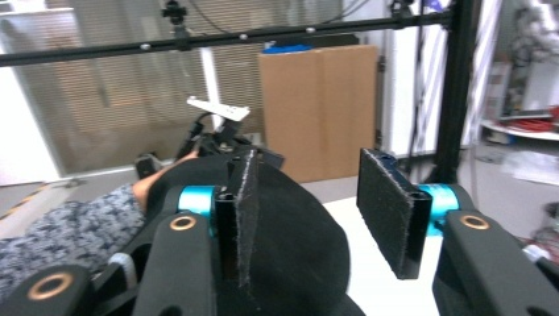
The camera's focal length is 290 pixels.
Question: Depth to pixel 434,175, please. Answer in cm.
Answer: 134.8 cm

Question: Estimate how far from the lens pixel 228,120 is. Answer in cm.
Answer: 41.1 cm

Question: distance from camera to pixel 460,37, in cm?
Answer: 110.5 cm

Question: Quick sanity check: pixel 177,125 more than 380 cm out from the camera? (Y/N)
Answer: N

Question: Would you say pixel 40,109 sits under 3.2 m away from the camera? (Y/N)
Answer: Y

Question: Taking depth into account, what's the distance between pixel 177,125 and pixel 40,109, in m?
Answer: 1.052 m

